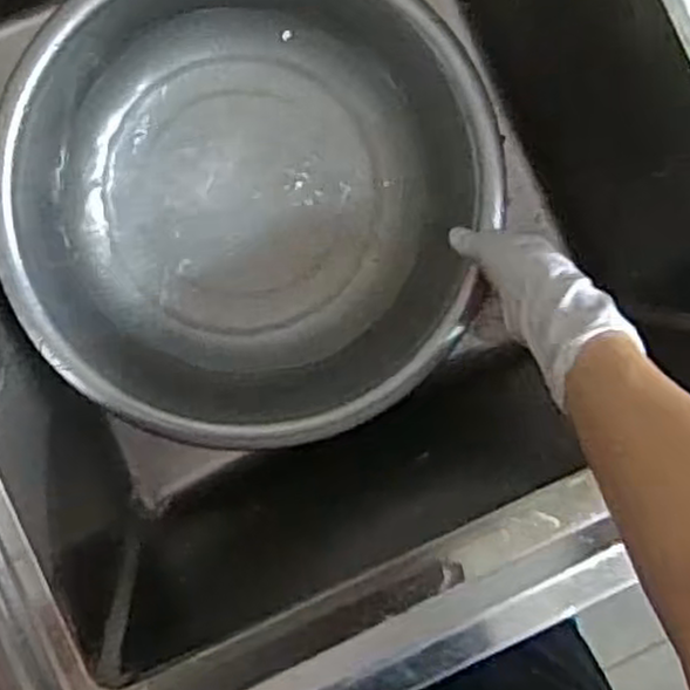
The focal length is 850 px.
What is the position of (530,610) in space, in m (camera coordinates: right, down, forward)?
(0.097, 0.139, 0.510)

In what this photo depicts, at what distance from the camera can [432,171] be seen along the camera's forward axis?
69.5 cm

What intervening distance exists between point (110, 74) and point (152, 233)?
0.141m

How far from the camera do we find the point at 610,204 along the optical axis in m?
0.657

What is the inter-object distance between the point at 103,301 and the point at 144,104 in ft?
0.550

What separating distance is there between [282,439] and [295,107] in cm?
27.0

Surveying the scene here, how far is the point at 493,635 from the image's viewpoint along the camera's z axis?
0.509 meters

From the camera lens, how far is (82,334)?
26.40 inches

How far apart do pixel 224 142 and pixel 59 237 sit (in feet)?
0.516

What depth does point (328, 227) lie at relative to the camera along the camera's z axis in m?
0.716

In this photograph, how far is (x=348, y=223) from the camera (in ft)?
2.390

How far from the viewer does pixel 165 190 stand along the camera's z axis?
688mm

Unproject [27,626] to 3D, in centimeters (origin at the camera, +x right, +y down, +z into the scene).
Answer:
(-16.9, 14.5, 46.5)

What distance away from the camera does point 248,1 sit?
2.196 feet

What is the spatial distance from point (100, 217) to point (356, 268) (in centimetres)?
22.0

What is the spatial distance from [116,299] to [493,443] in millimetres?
319

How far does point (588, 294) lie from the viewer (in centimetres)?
52.1

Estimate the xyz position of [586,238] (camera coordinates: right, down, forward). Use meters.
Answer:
(0.194, -0.091, 0.714)
